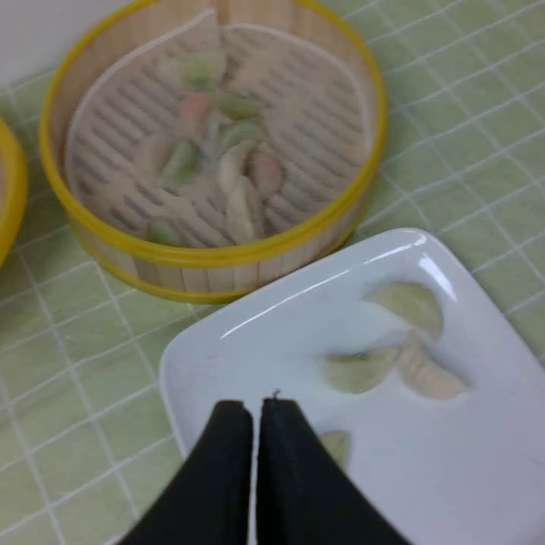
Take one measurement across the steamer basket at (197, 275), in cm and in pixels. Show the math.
Physical size ≈ 24.5 cm
Edges: (40, 151), (381, 151)
Size in pixels = 381 − 40 = 341 px
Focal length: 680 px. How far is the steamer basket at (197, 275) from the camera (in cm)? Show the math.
Depth = focal length × physical size ÷ size in pixels = 680 × 24.5 ÷ 341 = 48.9 cm
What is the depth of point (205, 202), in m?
0.51
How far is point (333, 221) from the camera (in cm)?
47.5
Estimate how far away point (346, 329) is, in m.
0.49
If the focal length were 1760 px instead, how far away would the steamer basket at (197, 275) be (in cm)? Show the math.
Depth = focal length × physical size ÷ size in pixels = 1760 × 24.5 ÷ 341 = 126.5 cm
